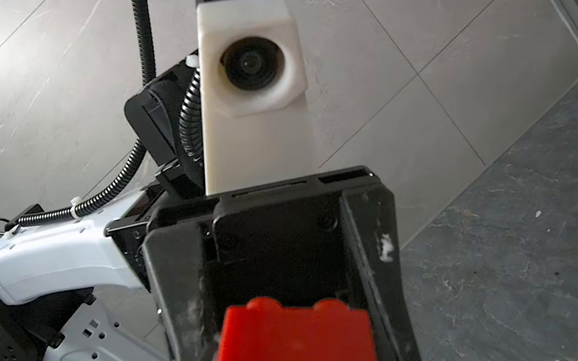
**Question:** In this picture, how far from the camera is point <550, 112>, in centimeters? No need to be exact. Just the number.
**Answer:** 64

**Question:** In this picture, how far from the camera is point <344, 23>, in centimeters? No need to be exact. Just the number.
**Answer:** 70

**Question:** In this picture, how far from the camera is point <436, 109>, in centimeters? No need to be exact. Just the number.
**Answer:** 74

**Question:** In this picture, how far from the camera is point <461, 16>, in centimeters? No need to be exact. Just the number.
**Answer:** 70

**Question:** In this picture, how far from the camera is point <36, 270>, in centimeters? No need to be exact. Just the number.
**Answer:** 35

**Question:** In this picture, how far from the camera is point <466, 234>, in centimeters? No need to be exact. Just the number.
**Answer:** 60

